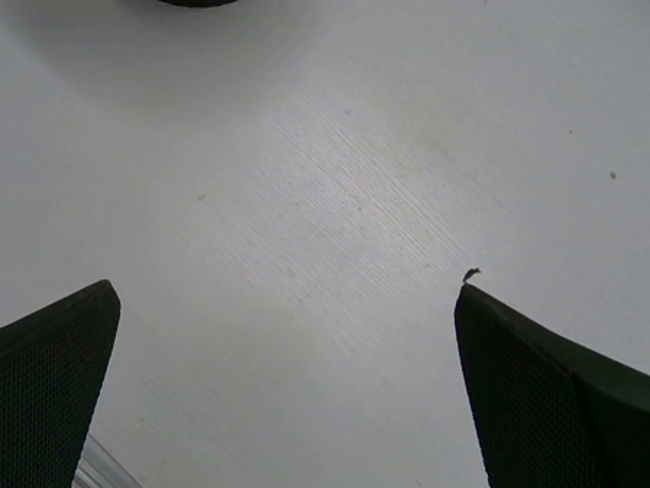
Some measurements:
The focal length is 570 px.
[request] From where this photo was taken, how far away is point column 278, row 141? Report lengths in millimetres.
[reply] Roughly 501 mm from the viewpoint.
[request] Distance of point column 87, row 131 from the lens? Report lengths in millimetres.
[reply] Approximately 487 mm.
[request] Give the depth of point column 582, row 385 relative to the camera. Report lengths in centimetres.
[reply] Maybe 8.4 cm.
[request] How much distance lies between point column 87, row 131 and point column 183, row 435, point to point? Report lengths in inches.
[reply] Just about 10.7 in.
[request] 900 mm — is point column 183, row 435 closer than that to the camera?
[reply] Yes
